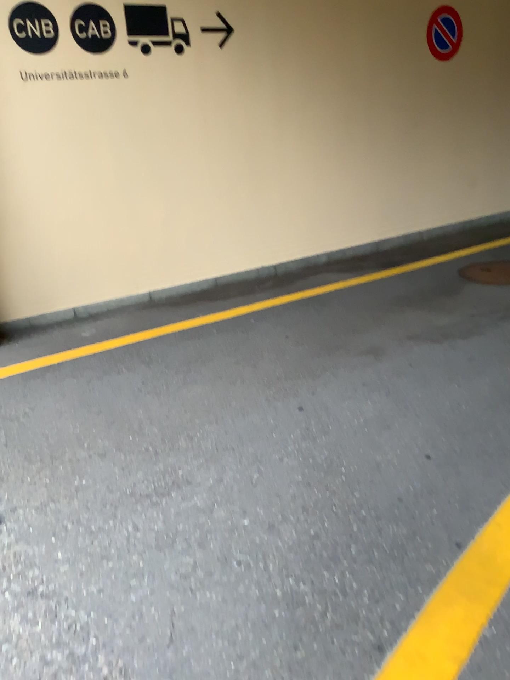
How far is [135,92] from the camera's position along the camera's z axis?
14.1 ft

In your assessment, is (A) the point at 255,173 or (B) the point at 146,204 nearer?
(B) the point at 146,204

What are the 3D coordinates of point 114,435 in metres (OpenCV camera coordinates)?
(-0.66, 0.49, 2.66)

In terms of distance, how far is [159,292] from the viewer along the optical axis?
4.81 metres

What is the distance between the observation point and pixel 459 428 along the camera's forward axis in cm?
248

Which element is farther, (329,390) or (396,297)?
(396,297)

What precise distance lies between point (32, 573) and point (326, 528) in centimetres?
99

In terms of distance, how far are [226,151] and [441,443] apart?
3322 mm

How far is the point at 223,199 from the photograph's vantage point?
4.91m

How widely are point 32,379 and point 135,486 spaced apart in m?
1.43

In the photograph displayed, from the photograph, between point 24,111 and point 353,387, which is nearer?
point 353,387

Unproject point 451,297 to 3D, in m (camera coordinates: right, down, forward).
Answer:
(1.52, -0.27, 4.33)

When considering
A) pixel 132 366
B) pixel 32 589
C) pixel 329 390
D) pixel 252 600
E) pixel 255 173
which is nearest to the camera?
pixel 252 600

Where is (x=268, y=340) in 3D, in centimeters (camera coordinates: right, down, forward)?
(10, 5, 373)

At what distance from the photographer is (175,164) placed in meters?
4.62

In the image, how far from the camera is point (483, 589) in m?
1.63

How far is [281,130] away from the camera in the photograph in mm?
4988

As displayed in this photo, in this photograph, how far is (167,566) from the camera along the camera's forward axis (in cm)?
183

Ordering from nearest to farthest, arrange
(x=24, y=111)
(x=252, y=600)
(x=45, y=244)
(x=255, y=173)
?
1. (x=252, y=600)
2. (x=24, y=111)
3. (x=45, y=244)
4. (x=255, y=173)

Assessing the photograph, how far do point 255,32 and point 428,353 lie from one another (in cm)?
309

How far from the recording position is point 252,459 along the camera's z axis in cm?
238

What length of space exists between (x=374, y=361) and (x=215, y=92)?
2734 millimetres

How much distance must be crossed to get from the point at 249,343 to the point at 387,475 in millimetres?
1689
